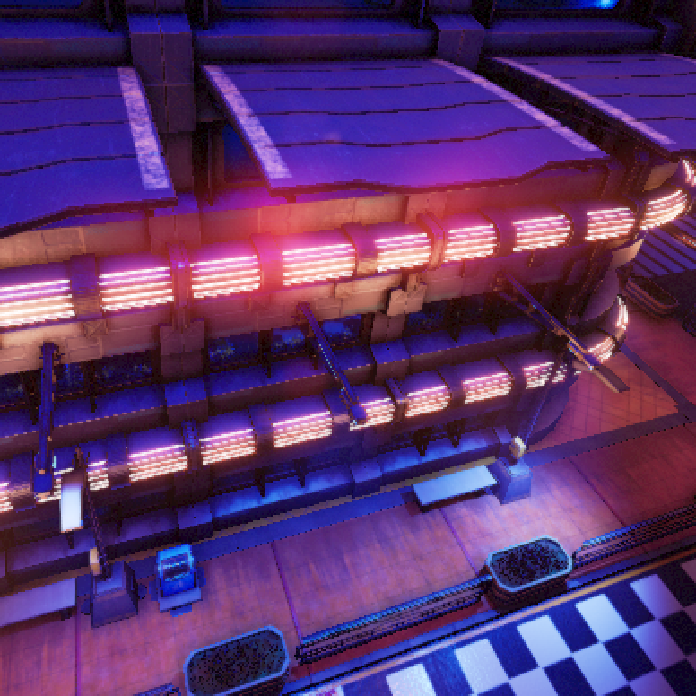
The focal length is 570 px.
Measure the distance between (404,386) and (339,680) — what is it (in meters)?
6.85

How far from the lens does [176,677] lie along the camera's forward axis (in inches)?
552

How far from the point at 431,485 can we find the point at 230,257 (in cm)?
1042

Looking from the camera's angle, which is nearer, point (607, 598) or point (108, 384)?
point (108, 384)

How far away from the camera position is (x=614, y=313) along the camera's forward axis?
1817cm

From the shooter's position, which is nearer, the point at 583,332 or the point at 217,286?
the point at 217,286

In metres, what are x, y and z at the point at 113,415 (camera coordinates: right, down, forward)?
(-5.02, 1.36, 12.24)

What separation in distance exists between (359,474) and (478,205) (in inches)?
350

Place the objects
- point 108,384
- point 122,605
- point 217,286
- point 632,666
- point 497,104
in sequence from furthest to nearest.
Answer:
point 632,666
point 122,605
point 108,384
point 217,286
point 497,104

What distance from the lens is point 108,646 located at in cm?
1423

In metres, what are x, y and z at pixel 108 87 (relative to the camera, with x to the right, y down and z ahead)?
(-3.02, -3.29, 6.60)

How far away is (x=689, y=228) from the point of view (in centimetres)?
3352

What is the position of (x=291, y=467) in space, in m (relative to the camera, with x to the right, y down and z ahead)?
(-1.70, 3.28, 17.19)

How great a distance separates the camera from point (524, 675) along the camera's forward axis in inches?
605

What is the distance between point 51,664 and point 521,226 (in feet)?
46.7

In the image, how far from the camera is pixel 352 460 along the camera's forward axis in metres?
17.6

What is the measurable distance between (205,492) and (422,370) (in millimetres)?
6648

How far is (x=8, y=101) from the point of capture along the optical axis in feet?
19.5

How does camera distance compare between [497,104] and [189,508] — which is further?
[189,508]

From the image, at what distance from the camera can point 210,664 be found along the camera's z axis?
13.6m

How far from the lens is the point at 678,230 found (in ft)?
109

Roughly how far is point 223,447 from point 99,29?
344 inches

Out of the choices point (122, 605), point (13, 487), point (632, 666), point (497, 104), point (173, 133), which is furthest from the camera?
point (632, 666)
